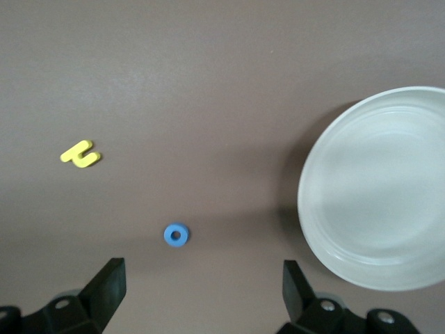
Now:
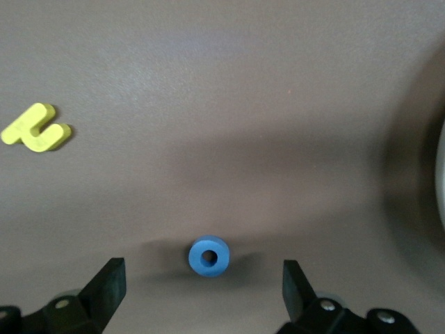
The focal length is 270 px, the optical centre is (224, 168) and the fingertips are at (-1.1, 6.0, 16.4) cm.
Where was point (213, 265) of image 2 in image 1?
[177, 239]
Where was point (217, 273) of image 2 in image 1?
[180, 245]
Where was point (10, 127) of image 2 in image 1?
[66, 152]
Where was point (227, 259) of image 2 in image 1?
[186, 236]
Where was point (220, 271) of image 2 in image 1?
[182, 243]
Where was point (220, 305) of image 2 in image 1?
[181, 264]
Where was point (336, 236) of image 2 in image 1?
[249, 225]
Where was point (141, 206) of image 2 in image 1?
[138, 203]
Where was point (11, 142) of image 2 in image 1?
[66, 161]
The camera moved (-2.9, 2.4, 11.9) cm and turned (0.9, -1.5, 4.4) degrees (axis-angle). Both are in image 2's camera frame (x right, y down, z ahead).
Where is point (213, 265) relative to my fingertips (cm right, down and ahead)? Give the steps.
In image 1: (177, 239)
Lens distortion: small
Corrected for the turn = (177, 239) rotated by (-0.9, 1.5, -4.4) degrees = (190, 246)
Parallax in x = 190 - 213 = -23 px
Pixels from centre = 190 - 224 = -34 px
Depth = (focal length · move right - pixels from centre · move ahead) / parallax = (270 · (-2.9) - (-34) · 11.9) / (-23) = (-783 - (-404.6)) / (-23) = -378.4 / (-23) = 16.5 cm
Right of the camera = (x - centre x) · depth / focal length = (213 - 224) · 16.5 / 270 = -0.7 cm
Down from the camera = (y - centre y) · depth / focal length = (265 - 168) · 16.5 / 270 = 5.9 cm
Offset = (right, down, depth) - fingertips = (-0.7, 5.9, 16.5) - (-1.1, 6.0, 16.4) = (0.4, -0.1, 0.1) cm
Would the fingertips close on that exact spot? yes
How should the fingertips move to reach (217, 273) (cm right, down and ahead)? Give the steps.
In image 1: (180, 245)
Lens distortion: small
Corrected for the turn = (180, 245) rotated by (-0.9, 1.5, -4.4) degrees = (193, 252)
Parallax in x = 193 - 217 = -24 px
Pixels from centre = 193 - 224 = -31 px
Depth = (focal length · move right - pixels from centre · move ahead) / parallax = (270 · (-2.9) - (-31) · 11.9) / (-24) = (-783 - (-368.9)) / (-24) = -414.1 / (-24) = 17.3 cm
Right of the camera = (x - centre x) · depth / focal length = (217 - 224) · 17.3 / 270 = -0.4 cm
Down from the camera = (y - centre y) · depth / focal length = (273 - 168) · 17.3 / 270 = 6.7 cm
Offset = (right, down, depth) - fingertips = (-0.4, 6.7, 17.3) - (-1.1, 6.0, 16.4) = (0.7, 0.7, 0.9) cm
Would the fingertips close on that exact spot? maybe
